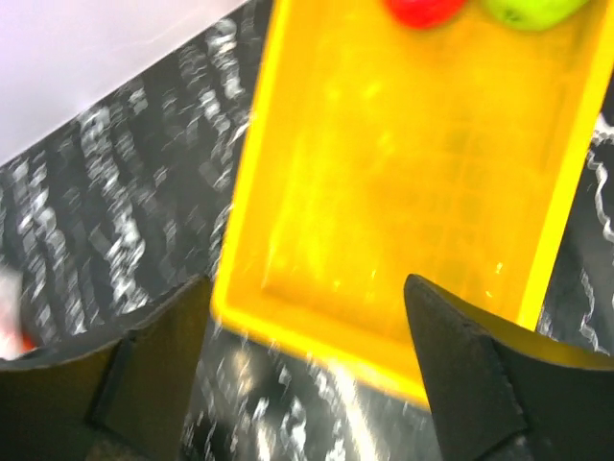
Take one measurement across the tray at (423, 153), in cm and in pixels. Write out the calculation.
True size ≈ 30.2 cm
Opposite edges: (368, 382), (446, 25)
Size in pixels = √((446 − 368)² + (382 − 25)²) = 365 px
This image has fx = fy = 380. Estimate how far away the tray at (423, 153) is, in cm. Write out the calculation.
Distance from the camera = focal length × true size ÷ size in pixels = 380 × 30.2 ÷ 365 = 31.4 cm
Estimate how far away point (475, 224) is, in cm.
31.2
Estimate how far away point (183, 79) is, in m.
0.431
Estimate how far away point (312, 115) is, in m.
0.366
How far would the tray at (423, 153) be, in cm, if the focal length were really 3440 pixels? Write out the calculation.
Distance from the camera = focal length × true size ÷ size in pixels = 3440 × 30.2 ÷ 365 = 284.6 cm
